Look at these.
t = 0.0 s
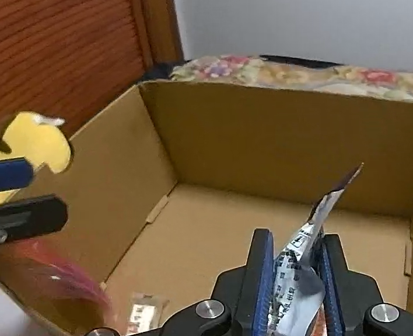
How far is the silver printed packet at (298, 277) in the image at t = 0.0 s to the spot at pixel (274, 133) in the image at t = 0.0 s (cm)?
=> 23.3 cm or so.
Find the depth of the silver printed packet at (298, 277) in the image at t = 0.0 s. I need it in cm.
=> Its depth is about 9.2 cm.
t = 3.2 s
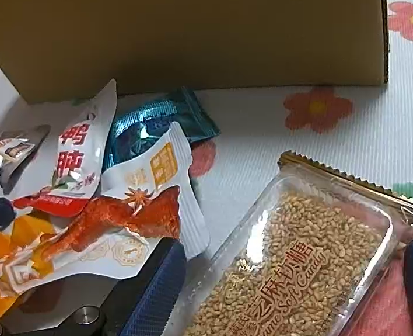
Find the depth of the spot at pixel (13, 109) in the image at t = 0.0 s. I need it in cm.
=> Approximately 81.2 cm.
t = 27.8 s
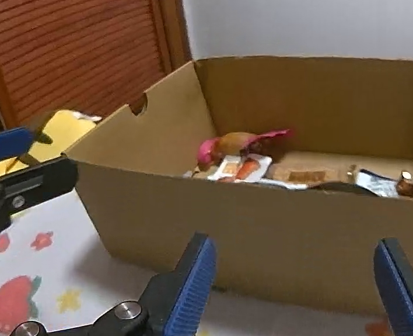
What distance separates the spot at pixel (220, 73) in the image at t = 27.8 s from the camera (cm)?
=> Its depth is about 44.1 cm.
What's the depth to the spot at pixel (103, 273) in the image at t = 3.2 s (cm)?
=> The depth is 13.5 cm.
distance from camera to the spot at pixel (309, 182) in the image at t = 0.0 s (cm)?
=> That's 32.8 cm.
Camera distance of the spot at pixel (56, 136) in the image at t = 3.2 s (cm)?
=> It's roughly 24.8 cm from the lens.
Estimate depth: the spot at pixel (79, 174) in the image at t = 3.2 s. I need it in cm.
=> 18.4 cm, roughly.
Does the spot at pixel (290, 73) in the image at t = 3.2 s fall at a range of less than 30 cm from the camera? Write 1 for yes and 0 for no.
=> 1
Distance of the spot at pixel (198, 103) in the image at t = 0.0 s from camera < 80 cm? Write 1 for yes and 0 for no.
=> 1
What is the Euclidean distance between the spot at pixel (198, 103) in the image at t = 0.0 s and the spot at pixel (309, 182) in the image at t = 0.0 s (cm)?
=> It's about 12.9 cm.
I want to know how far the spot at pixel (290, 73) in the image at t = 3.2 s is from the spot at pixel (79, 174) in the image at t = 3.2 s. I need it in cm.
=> It comes to 12.3 cm.
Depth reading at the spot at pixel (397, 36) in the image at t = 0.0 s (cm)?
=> Somewhere near 163.1 cm.
